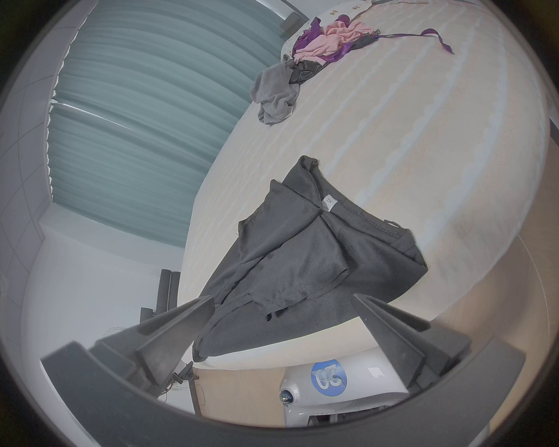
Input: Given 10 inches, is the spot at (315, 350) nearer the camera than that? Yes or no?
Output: Yes
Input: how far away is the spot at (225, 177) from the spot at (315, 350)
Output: Approx. 27.2 inches
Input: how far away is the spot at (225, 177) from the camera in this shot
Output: Approx. 25.8 inches
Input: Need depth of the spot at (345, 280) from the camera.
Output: Approx. 5.1 inches
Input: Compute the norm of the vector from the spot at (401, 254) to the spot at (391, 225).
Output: Approx. 1.3 inches
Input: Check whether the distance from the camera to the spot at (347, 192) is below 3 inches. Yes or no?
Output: No
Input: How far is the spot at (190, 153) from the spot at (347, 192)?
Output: Approx. 69.9 inches
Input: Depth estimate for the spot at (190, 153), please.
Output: Approx. 55.4 inches
